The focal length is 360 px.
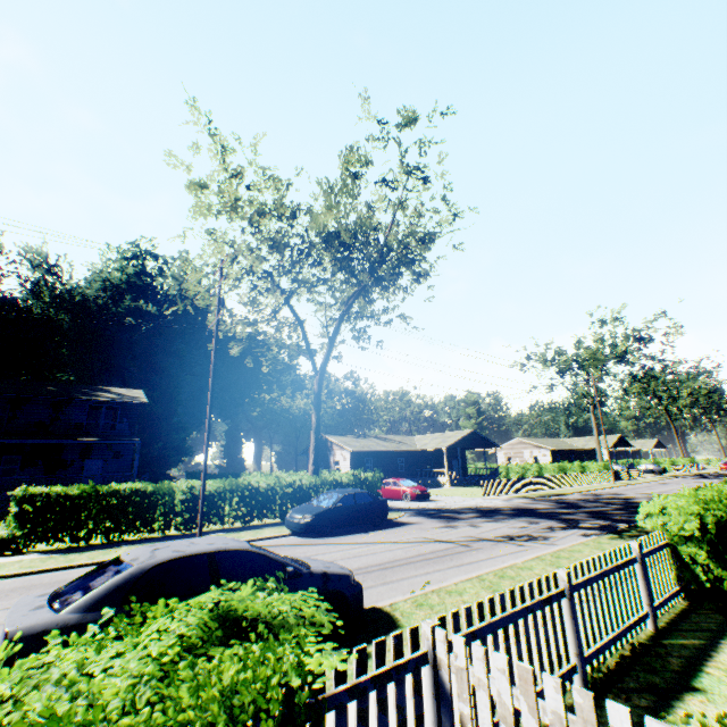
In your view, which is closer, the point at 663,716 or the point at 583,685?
the point at 663,716

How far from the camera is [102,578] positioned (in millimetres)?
4613

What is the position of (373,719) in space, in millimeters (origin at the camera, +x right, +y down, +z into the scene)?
(103, 3785, 3863)

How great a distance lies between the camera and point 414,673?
3139 millimetres

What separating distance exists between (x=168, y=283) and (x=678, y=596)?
210 ft

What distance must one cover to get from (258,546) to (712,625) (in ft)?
24.8

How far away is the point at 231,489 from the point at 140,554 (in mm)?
13302

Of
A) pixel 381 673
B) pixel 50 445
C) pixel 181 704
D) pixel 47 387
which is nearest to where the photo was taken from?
pixel 181 704

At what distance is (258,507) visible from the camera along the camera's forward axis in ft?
58.9

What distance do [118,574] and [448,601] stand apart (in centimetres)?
570

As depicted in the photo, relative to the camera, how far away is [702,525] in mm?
6953

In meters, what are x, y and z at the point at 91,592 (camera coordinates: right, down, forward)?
(-3.28, 2.76, 4.38)

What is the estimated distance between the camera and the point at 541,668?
13.5 ft

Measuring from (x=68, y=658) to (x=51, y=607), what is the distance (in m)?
3.23

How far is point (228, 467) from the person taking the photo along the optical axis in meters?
73.8

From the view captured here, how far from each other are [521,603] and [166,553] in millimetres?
4637

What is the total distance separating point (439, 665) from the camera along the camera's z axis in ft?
10.3

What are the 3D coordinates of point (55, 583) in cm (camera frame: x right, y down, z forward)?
(-807, 575, 951)

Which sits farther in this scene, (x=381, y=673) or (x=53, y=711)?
(x=381, y=673)

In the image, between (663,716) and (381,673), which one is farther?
(663,716)

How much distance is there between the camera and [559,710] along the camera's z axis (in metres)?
2.36

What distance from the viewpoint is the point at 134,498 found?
15.3 metres

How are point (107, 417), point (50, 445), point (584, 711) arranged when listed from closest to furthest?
point (584, 711)
point (50, 445)
point (107, 417)
